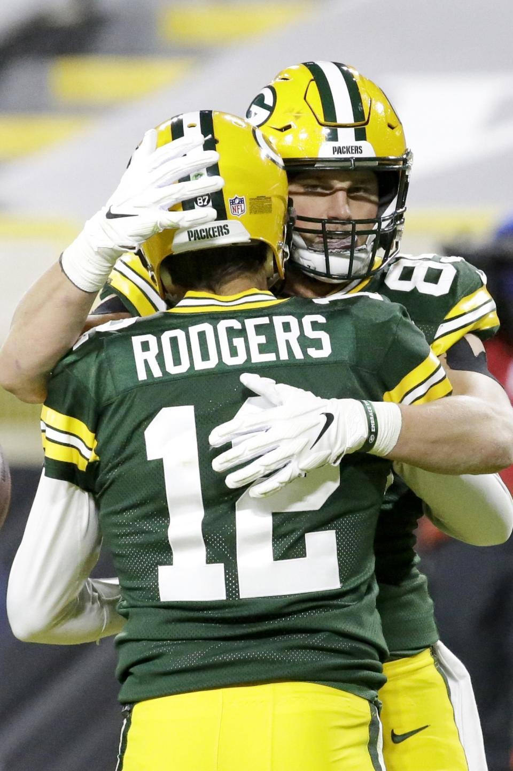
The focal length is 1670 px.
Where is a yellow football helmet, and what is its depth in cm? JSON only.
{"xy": [331, 142], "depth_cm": 287.1}
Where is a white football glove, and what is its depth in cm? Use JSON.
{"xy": [296, 435], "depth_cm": 230.5}
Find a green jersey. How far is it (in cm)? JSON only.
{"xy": [209, 531], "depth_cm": 236.6}
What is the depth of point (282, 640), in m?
2.348
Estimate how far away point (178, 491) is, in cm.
237.2
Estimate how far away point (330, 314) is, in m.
2.426
